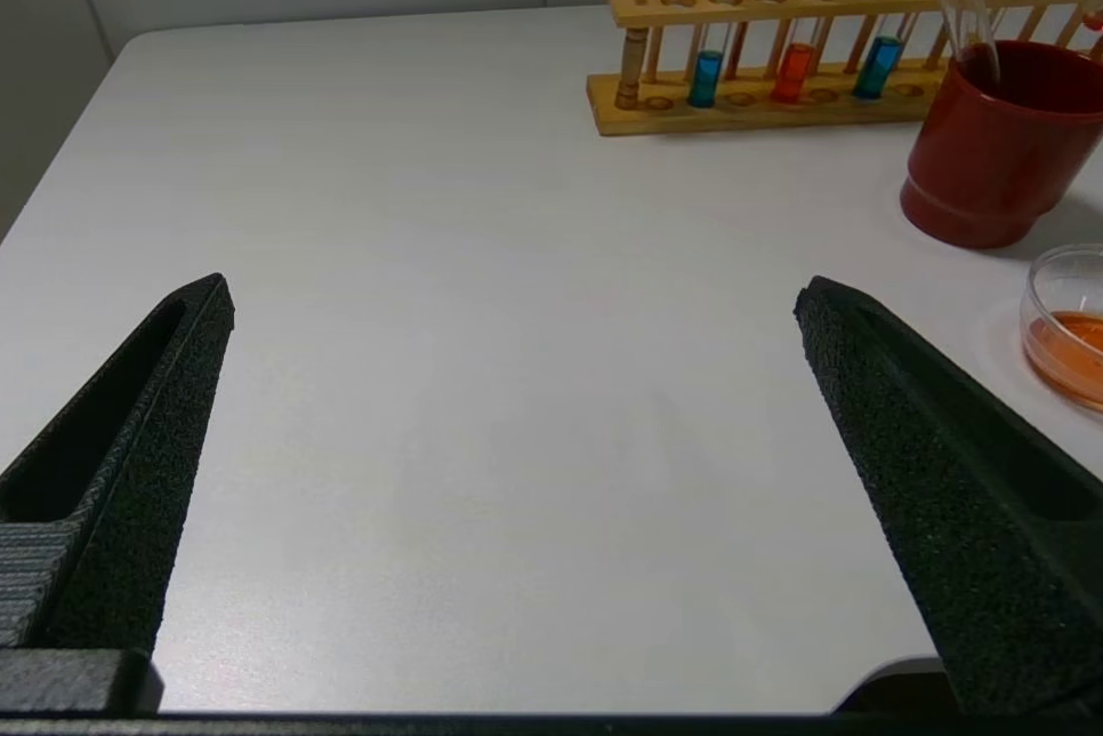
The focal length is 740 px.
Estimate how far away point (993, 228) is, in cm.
34.6
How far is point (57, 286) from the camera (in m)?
0.36
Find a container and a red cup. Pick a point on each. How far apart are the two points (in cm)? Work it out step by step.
Container: pixel (1102, 337), depth ≈ 30.2 cm
Red cup: pixel (1011, 143), depth ≈ 31.5 cm
Difference across the image ≈ 8.8 cm
Depth difference = 31.5 - 30.2 = 1.3 cm
Straight-line distance = √(difference across the image² + depth difference²) = √(8.8² + 1.3²) = 8.9 cm
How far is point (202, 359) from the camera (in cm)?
9.5
